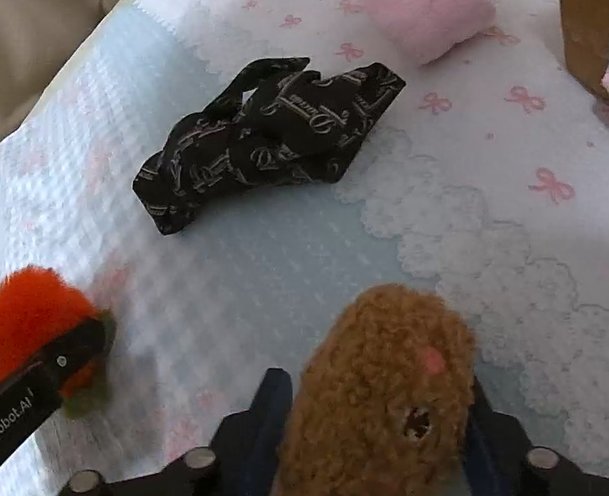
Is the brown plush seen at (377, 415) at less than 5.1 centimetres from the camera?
No.
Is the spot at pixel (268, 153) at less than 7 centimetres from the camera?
No.
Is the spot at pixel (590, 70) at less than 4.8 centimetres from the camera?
No.
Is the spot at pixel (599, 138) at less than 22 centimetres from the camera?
Yes.
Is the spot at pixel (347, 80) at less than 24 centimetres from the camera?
Yes.
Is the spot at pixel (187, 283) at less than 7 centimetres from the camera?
No.
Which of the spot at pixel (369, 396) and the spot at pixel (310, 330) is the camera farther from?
The spot at pixel (310, 330).
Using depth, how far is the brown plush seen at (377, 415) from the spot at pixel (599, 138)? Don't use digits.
Twelve centimetres.
